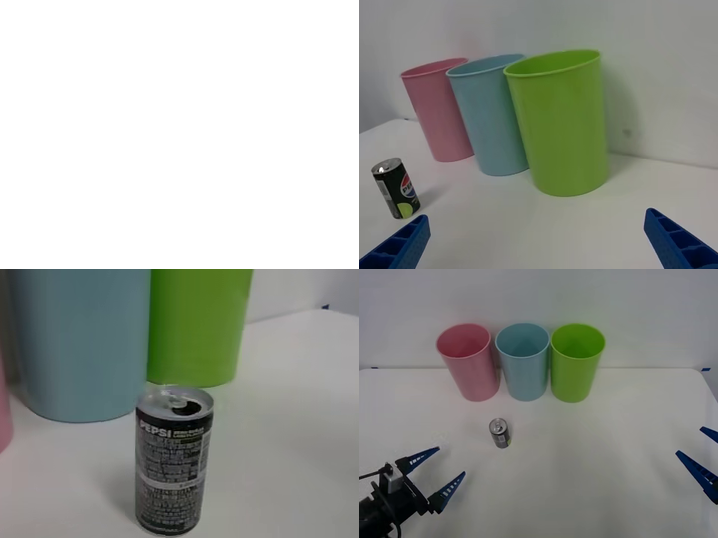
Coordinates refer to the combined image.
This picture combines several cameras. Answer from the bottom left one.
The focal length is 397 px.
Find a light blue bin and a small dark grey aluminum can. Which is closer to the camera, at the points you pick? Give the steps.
Light blue bin: at (74, 299), depth ≈ 36.9 cm
Small dark grey aluminum can: at (174, 460), depth ≈ 26.2 cm
Compare the depths: 26.2 < 36.9
Closer: small dark grey aluminum can
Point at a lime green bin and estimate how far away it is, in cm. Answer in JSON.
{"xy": [203, 282], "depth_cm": 45.2}
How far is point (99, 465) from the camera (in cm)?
38.1
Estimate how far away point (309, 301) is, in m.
0.88
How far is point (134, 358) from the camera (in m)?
0.43
